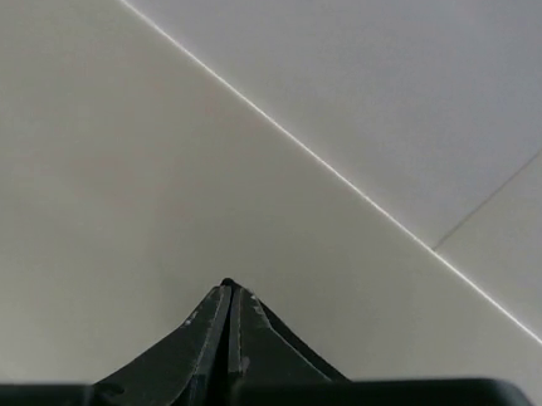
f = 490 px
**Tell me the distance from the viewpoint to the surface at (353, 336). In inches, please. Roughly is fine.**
25 inches from the camera.

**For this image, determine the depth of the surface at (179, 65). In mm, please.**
Somewhere near 487 millimeters.

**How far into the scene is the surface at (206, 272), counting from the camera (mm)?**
Maybe 578 millimeters.

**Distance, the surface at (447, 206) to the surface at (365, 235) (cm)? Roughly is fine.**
Estimated: 10 centimeters.

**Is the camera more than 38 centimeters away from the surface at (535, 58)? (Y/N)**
Y.

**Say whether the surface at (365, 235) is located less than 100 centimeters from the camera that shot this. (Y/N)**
Y.

